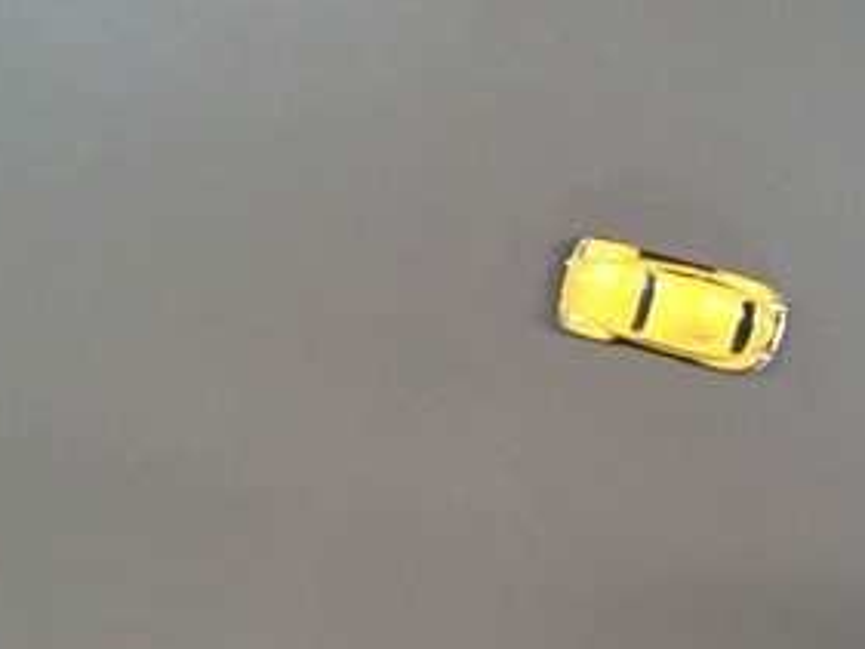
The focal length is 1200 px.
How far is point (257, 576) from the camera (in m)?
0.625
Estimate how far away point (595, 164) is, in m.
0.583
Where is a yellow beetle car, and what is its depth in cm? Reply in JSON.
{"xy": [691, 312], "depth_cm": 56.4}
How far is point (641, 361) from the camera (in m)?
0.603
